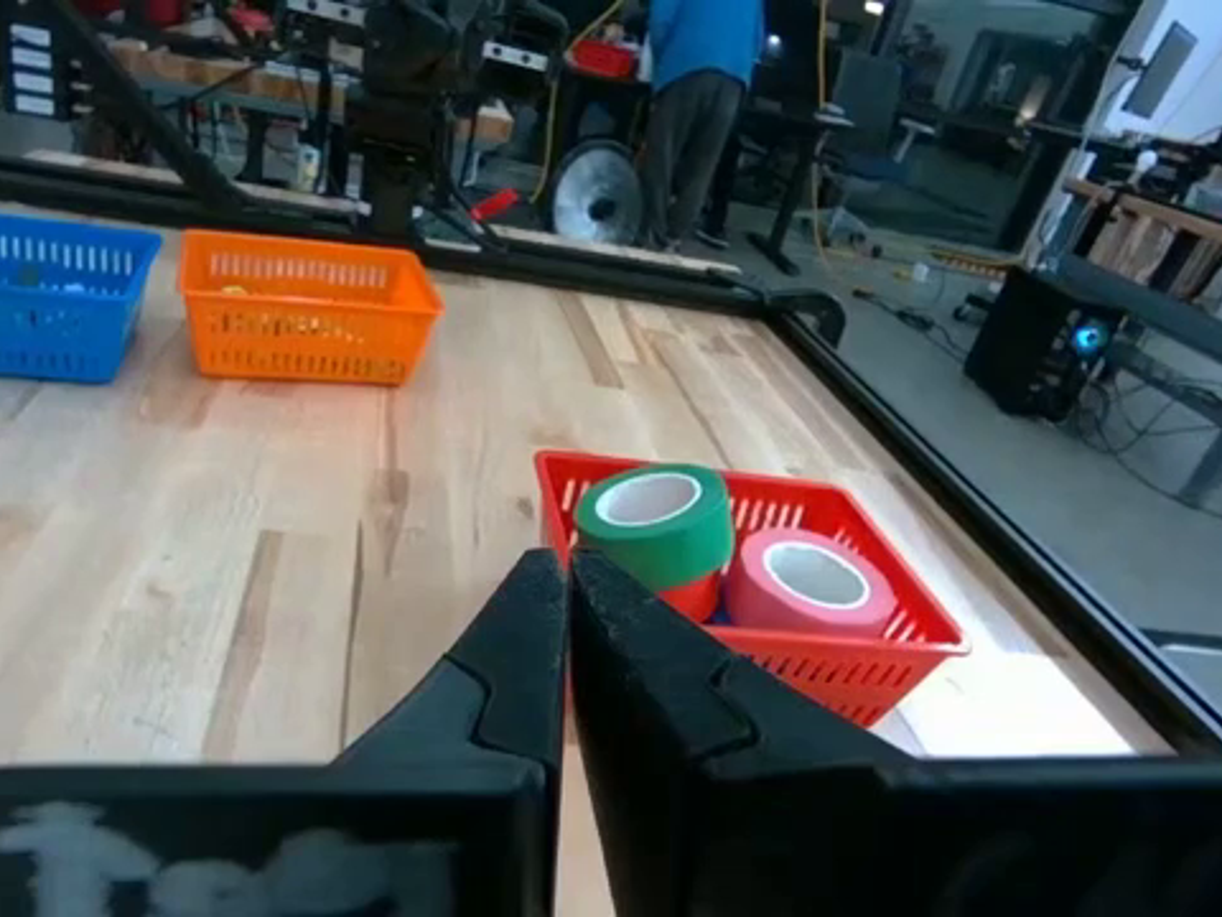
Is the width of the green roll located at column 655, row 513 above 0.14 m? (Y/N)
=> N
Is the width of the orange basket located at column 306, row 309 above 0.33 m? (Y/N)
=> N
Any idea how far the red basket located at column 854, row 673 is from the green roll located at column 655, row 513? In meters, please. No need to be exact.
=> 0.09 m
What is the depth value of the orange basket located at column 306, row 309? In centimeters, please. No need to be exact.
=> 47 cm
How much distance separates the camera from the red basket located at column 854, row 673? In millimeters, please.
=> 303 mm
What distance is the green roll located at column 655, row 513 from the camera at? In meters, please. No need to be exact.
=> 0.34 m
